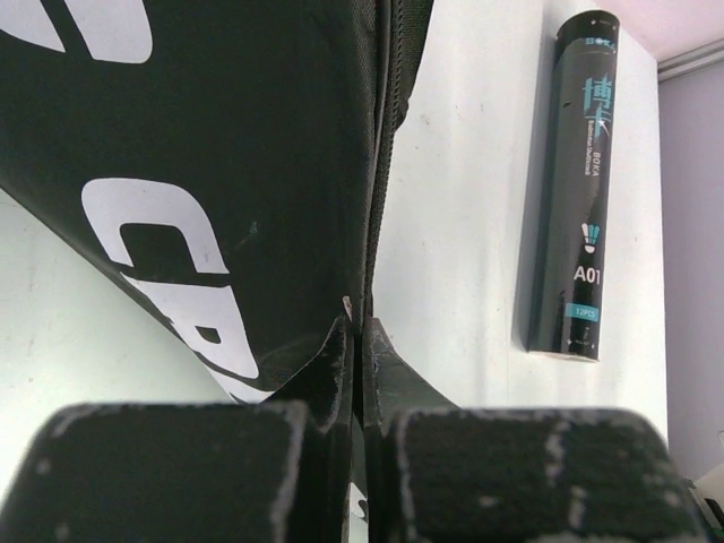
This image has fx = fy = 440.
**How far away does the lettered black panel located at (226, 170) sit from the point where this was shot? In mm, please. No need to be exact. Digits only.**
163

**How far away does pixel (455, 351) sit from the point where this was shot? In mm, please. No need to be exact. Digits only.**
403

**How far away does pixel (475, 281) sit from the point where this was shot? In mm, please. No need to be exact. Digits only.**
425

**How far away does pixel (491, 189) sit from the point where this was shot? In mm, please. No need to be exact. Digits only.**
447

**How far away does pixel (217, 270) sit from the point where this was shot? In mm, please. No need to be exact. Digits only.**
188

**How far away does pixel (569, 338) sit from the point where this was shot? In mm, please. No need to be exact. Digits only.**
428

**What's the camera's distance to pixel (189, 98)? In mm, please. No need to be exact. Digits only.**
150

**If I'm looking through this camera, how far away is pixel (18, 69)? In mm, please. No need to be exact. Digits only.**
157

